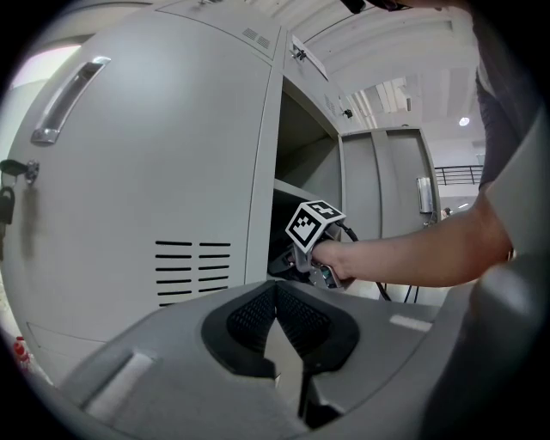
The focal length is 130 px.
Operator: What's the distance to the spot at pixel <326, 286> from the camera position in centimetres? No need to be exact.
Robot: 21 cm.
Operator: From this vantage point, how far off is the spot at pixel <209, 129> in centimetres? No need to be exact.
Robot: 11 cm.
Operator: At what distance from the camera does the spot at pixel <235, 276> appear in centimetres? No need to be exact.
Robot: 13 cm.
Operator: Estimate the true distance between the spot at pixel <209, 129> and the spot at pixel <326, 286>. (in centimetres) No need to be exact.
Robot: 28 cm.
